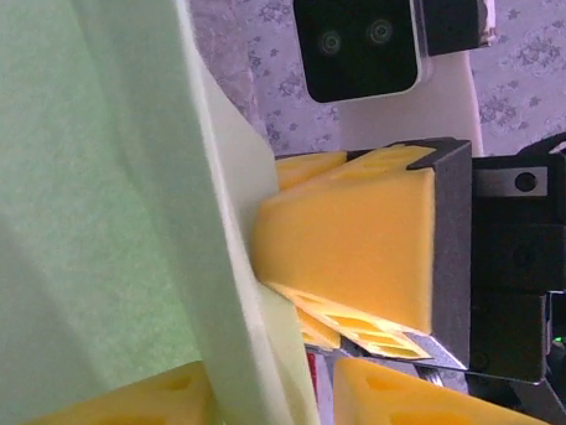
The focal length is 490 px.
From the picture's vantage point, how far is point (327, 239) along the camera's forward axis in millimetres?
92

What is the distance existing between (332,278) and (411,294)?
0.049 feet

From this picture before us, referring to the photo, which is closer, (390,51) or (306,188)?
(306,188)

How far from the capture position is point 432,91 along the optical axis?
16.8 cm

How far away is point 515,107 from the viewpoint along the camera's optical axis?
62.4 centimetres

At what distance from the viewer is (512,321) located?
0.137 m

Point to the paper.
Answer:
[17, 154]

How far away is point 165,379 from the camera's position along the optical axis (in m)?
0.080

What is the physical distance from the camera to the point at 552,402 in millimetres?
212

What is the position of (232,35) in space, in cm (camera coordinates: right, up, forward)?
(-6.6, 22.9, 62.2)

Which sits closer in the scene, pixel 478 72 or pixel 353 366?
pixel 353 366

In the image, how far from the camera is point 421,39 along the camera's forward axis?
158mm

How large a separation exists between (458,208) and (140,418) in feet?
0.269

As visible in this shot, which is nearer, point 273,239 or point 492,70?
point 273,239

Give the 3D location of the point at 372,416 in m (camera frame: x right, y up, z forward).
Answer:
(0.012, -0.028, 0.068)

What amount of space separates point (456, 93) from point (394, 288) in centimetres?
10.1

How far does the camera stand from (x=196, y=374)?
0.267 feet

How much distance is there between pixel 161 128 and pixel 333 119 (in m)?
0.649
